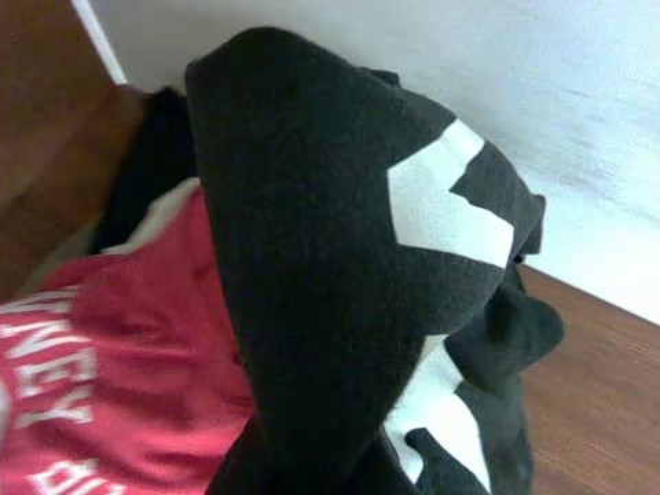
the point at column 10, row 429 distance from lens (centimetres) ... 23.5
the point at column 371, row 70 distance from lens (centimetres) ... 29.1
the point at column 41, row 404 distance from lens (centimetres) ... 24.1
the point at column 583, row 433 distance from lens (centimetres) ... 34.9
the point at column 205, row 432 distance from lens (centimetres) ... 23.7
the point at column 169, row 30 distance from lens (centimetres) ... 35.3
